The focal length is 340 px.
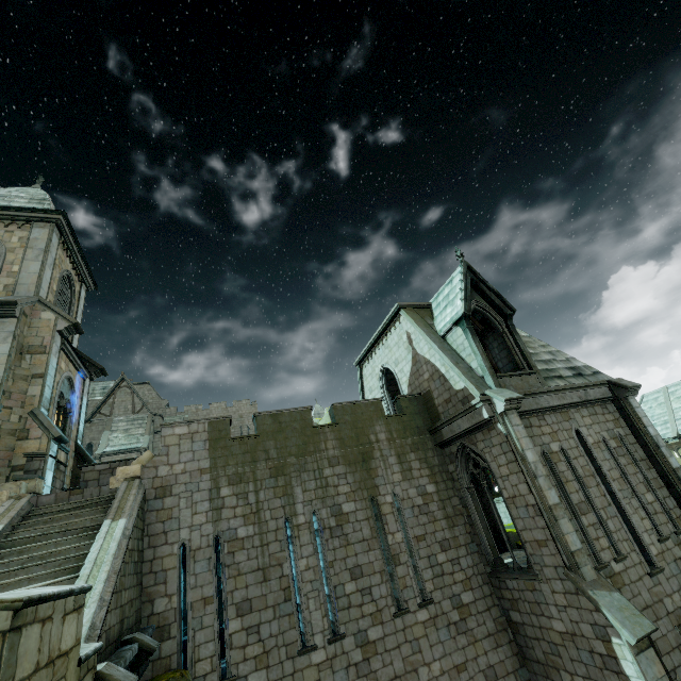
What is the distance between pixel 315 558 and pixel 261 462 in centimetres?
360

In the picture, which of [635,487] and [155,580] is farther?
[635,487]

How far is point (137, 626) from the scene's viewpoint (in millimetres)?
8867

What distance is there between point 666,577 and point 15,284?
2616cm

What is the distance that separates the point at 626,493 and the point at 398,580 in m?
8.70

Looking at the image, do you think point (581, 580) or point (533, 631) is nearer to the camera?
point (581, 580)

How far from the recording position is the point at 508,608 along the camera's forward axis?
1178 centimetres

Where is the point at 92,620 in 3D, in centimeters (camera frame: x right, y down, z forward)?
(-437, 493, 599)

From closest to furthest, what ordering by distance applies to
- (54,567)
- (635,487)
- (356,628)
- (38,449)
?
1. (54,567)
2. (356,628)
3. (38,449)
4. (635,487)

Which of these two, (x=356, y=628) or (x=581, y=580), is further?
(x=356, y=628)

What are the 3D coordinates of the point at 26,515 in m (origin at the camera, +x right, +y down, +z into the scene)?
(-8.54, 4.76, 9.25)

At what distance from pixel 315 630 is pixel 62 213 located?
20801 mm

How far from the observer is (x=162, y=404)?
50969 mm

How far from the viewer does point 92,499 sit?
1009cm

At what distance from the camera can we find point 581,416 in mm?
13508

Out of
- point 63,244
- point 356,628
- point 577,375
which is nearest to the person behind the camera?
point 356,628

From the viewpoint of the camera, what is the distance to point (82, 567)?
742 centimetres

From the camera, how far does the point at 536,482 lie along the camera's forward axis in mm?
10750

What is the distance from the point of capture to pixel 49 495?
1003 centimetres

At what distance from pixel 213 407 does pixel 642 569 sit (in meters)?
46.2

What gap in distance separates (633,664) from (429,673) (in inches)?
213

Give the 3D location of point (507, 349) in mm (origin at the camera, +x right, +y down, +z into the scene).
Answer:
(7214, 392, 14750)

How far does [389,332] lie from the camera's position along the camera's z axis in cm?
1822
